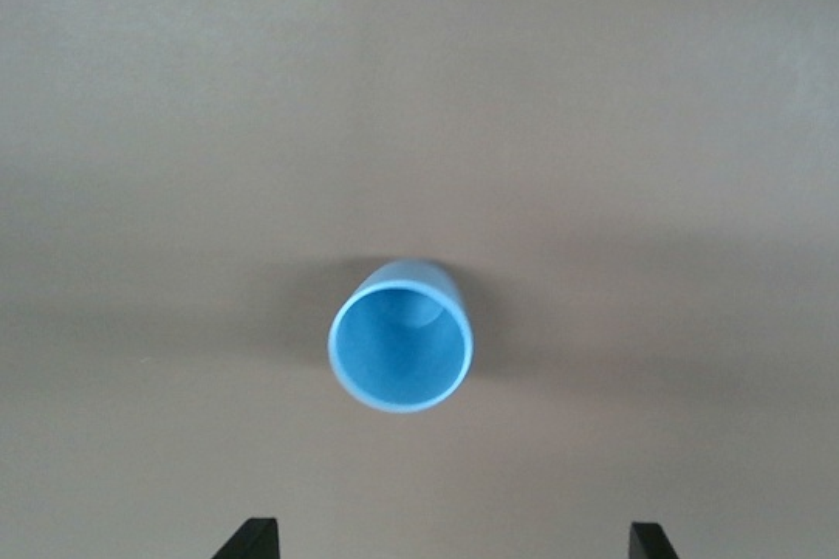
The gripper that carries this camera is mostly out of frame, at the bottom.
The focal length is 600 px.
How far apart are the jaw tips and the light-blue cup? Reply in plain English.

The gap is 263mm.

